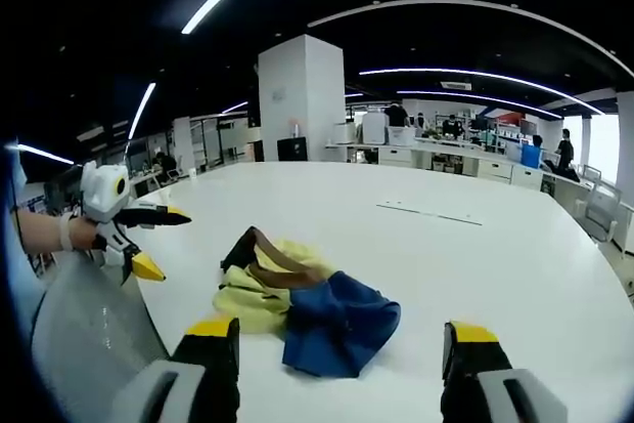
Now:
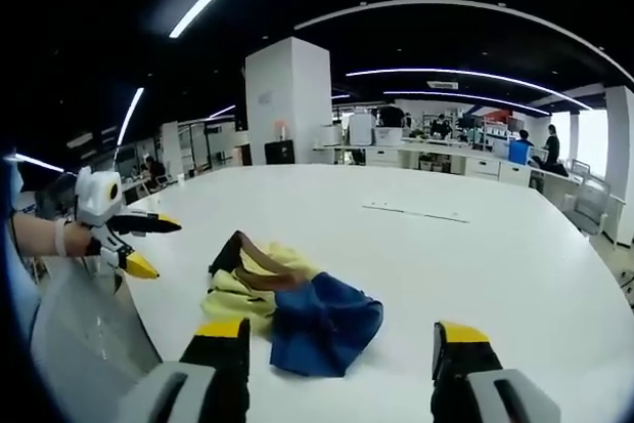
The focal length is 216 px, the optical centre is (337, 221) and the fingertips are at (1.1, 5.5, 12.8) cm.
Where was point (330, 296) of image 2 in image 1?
[346, 296]
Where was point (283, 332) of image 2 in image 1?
[297, 330]
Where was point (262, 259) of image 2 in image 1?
[277, 256]
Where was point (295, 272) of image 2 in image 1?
[310, 271]
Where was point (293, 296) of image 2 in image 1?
[309, 294]
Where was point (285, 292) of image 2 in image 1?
[300, 290]
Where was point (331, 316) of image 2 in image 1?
[347, 316]
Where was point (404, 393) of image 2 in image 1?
[417, 396]
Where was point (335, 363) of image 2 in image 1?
[350, 363]
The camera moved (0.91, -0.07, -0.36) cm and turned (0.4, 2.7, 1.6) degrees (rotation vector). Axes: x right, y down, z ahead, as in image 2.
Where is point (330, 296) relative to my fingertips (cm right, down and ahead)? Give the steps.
Same point in image 1: (346, 296)
Lens distortion: small
Corrected for the turn = (346, 296) rotated by (-0.4, -2.7, -1.6) degrees = (338, 297)
Disparity in x = 338 - 330 = 8 px, too small to triangulate
Depth ~ 21.3 cm
Right of the camera ~ -0.7 cm
Down from the camera ~ 7.7 cm
Offset = (right, down, depth) - fingertips = (-0.7, 7.7, 21.3) - (1.1, 5.5, 12.8) = (-1.8, 2.2, 8.5) cm
Between the fingers? no
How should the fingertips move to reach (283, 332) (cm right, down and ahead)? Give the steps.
Same point in image 1: (297, 330)
Lens distortion: too large to triangulate
Depth ~ 20.8 cm
Right of the camera ~ -5.8 cm
Down from the camera ~ 12.0 cm
Offset = (right, down, depth) - fingertips = (-5.8, 12.0, 20.8) - (1.1, 5.5, 12.8) = (-6.9, 6.5, 8.0) cm
Between the fingers? no
